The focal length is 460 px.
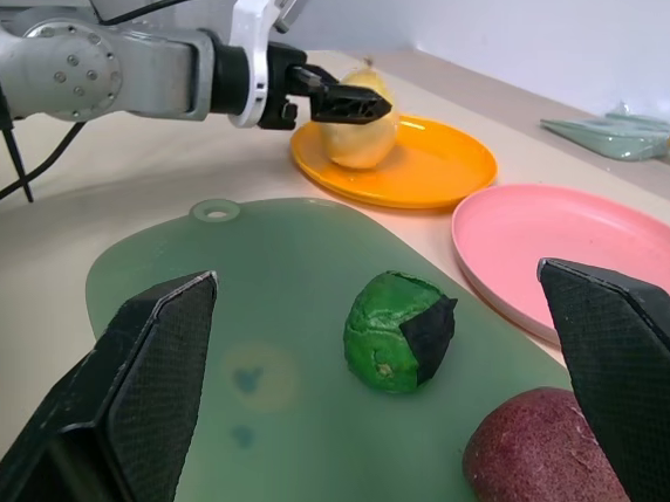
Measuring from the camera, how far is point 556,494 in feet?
0.492

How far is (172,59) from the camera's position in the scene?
0.296 meters

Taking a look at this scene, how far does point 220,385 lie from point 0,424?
0.098m

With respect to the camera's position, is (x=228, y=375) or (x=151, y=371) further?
(x=228, y=375)

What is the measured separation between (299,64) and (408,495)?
0.963ft

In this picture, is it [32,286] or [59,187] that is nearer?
[32,286]

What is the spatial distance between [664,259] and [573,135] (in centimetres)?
27.1

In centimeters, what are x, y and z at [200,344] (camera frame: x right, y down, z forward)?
(-2.6, 1.8, 8.9)

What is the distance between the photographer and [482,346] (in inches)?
10.43

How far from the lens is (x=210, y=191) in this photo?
0.387 meters

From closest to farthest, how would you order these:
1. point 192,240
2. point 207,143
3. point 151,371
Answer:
point 151,371
point 192,240
point 207,143

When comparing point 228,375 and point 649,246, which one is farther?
point 649,246

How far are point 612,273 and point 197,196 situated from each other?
0.341 metres

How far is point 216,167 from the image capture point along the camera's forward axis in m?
0.423

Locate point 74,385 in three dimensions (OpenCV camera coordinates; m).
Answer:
(-0.034, 0.018, 0.061)

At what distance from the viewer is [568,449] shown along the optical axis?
15.6cm

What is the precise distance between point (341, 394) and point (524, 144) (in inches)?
17.05

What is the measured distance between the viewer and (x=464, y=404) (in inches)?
9.11

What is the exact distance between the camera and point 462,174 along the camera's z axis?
44.4 centimetres

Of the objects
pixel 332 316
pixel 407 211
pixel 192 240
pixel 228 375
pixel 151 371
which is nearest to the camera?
pixel 151 371

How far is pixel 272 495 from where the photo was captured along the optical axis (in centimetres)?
18.6

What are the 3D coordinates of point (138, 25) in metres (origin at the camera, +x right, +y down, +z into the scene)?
(-0.126, -0.145, 0.296)

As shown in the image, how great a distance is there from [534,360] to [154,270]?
236 mm
